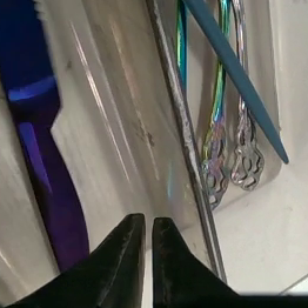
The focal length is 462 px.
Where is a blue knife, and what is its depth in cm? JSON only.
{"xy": [24, 59], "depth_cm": 15.3}
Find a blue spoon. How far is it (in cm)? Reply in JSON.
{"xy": [212, 37], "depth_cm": 17.0}
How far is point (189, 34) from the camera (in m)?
0.176
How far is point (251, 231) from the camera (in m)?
0.269
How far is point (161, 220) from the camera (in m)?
0.137
